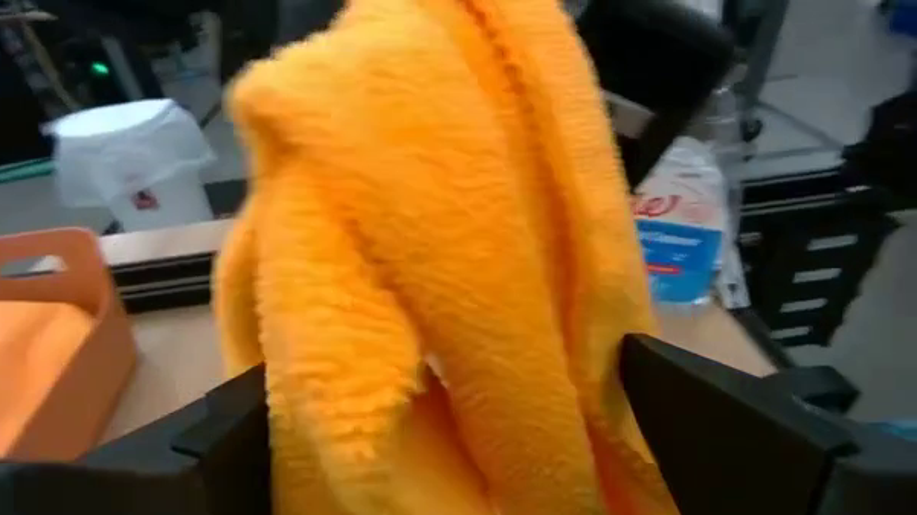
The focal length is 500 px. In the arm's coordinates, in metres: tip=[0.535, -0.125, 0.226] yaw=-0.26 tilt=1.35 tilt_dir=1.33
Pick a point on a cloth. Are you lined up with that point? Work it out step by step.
Cloth: at (444, 275)
Where the gripper would land if lowered straight down: (478, 365)
Gap right in the picture ≈ -0.004 m
Gap up in the picture ≈ -0.018 m (measured parallel to the ground, though from here the point appears above the landing spot)
Picture right, in the arm's axes = (cos(yaw), sin(yaw)) = (cos(-0.26), sin(-0.26)) = (0.966, -0.257)
Picture up, in the arm's axes = (-sin(yaw), cos(yaw)) = (0.257, 0.966)
Move = gap right × picture right + gap up × picture up = -0.004 × (0.966, -0.257) + (-0.018) × (0.257, 0.966) = (-0.008, -0.016) m
Goal = tip + move = (0.535, -0.125) + (-0.008, -0.016) = (0.527, -0.141) m
Distance to move = √((-0.008)² + (-0.016)²) = 0.018 m
Lined up (within 0.02 m)? 0.018 < 0.02, so yes
